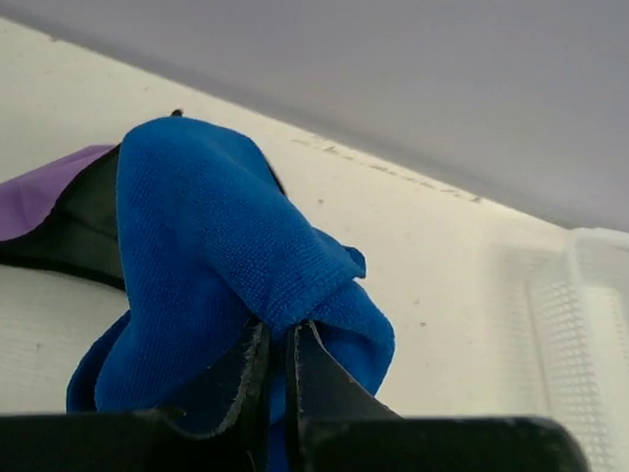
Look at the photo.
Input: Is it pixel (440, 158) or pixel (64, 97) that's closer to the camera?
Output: The nearer one is pixel (64, 97).
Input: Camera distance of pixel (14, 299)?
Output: About 15.3 inches.
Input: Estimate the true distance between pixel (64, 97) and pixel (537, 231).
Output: I'd say 25.4 inches.
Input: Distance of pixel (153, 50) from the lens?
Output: It's about 19.7 inches away.
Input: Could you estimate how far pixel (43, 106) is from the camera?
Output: Estimated at 17.9 inches.
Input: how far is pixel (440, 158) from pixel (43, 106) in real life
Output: 18.6 inches or so.
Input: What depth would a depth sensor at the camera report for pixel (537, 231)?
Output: It's roughly 27.3 inches from the lens.
